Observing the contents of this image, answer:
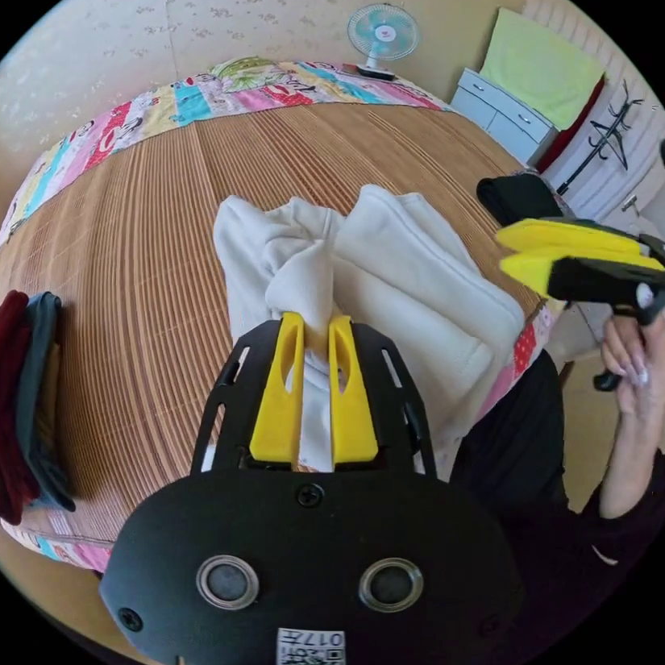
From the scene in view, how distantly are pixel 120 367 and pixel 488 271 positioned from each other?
0.549 m

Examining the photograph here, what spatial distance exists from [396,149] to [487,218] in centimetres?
25.9

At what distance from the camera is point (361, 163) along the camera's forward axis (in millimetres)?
369

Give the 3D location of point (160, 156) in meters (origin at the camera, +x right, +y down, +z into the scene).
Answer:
(-0.371, -0.379, 0.308)

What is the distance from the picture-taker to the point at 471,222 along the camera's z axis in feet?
1.193

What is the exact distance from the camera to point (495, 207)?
0.386 metres

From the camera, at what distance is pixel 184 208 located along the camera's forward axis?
27.4 cm

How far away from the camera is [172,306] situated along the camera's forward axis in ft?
0.741

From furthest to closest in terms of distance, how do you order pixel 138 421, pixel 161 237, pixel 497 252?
1. pixel 497 252
2. pixel 161 237
3. pixel 138 421

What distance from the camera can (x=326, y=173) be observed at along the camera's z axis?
1.122 ft

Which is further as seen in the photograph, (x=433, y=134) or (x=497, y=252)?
(x=433, y=134)

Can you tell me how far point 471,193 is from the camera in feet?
1.317

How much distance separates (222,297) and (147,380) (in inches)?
5.11

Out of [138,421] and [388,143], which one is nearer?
[138,421]

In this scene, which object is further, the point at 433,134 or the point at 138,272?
the point at 433,134

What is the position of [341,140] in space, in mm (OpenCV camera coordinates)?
(26, -423, 394)

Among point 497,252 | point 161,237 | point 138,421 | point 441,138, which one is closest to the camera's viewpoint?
point 138,421

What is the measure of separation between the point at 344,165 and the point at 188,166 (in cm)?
30.7

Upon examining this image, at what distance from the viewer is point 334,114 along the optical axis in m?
0.452

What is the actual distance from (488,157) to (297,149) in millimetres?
644

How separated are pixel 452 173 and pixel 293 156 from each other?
0.371 meters

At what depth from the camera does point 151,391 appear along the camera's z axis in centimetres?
19.4

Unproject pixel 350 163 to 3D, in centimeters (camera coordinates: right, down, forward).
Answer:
(3.9, -32.4, 36.4)
